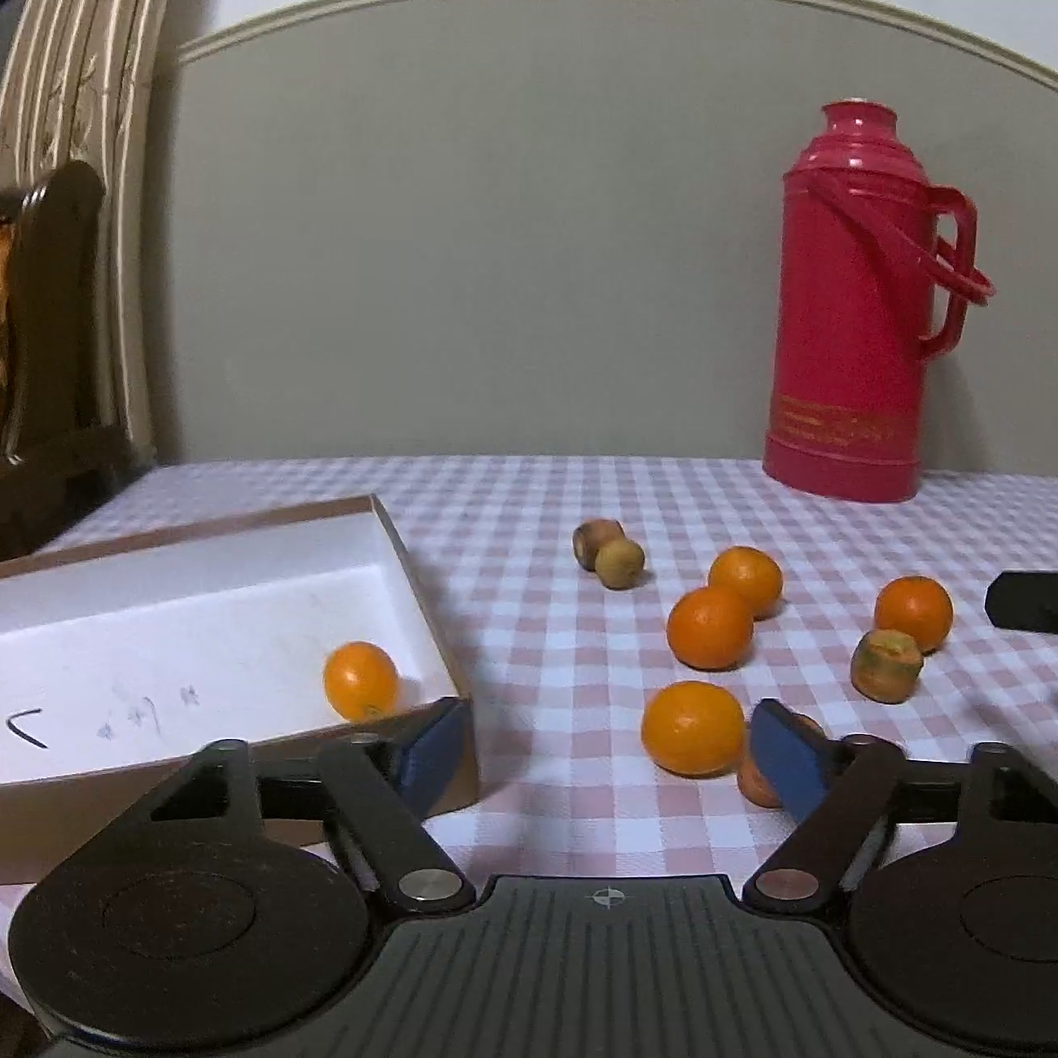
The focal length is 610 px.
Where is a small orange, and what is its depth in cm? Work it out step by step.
Location: (692, 725)
Opposite edges: (692, 681), (692, 776)
Apparent size = 776 - 681 = 95 px
Real size ≈ 3.3 cm
Distance from the camera = focal length × real size / apparent size = 610 × 3.3 / 95 = 21.2 cm
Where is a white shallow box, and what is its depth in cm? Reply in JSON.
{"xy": [123, 655], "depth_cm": 23.5}
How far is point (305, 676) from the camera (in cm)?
24.2
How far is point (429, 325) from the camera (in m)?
0.565
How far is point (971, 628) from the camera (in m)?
0.297
